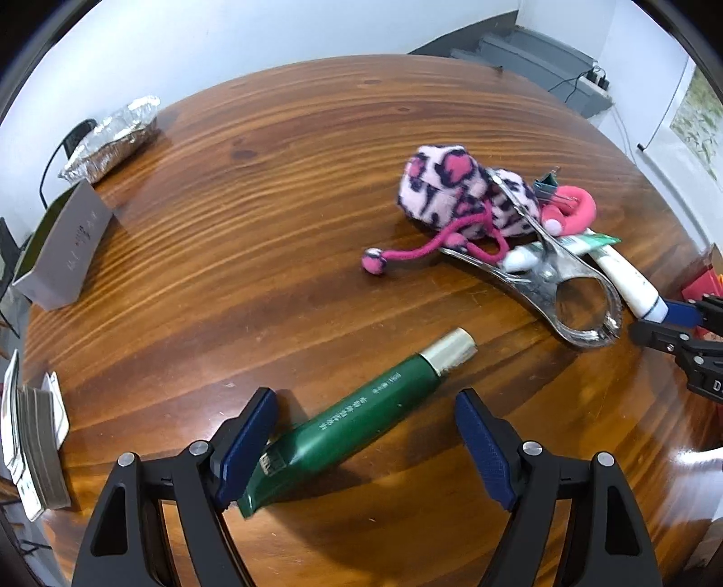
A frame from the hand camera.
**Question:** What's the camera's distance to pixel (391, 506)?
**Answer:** 10.2 centimetres

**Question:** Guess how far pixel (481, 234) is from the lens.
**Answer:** 15.0 centimetres

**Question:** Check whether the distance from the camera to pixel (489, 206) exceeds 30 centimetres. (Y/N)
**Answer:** N

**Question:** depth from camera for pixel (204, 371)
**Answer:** 12.5 centimetres

